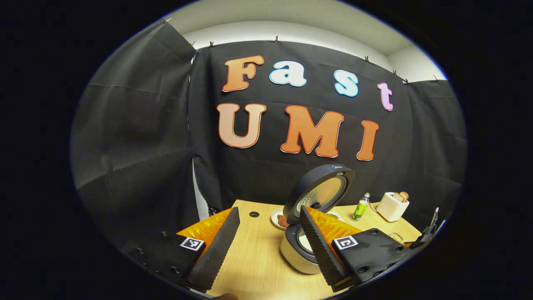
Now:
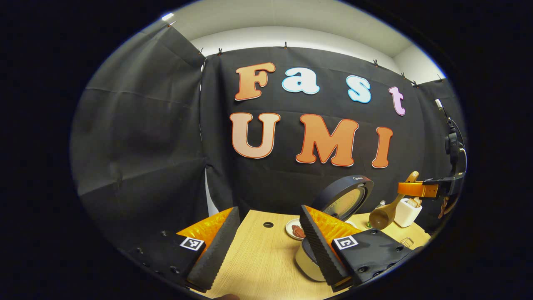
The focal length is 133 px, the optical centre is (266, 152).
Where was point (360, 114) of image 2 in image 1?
[346, 107]
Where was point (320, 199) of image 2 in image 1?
[298, 185]
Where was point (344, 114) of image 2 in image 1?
[330, 106]
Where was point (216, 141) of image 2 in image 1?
[203, 131]
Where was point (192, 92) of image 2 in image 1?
[181, 84]
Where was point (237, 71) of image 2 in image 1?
[226, 63]
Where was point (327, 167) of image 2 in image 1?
[311, 158]
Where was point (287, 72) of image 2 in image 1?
[275, 65]
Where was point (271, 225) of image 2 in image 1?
[257, 214]
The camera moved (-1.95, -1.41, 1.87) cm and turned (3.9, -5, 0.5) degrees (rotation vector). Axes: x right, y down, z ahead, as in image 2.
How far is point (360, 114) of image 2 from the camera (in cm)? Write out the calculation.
In image 1: (346, 107)
Lens distortion: too large to triangulate
Estimated depth: about 65.3 cm
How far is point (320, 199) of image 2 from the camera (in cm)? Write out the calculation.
In image 1: (298, 185)
Lens distortion: too large to triangulate
Estimated depth: about 28.2 cm
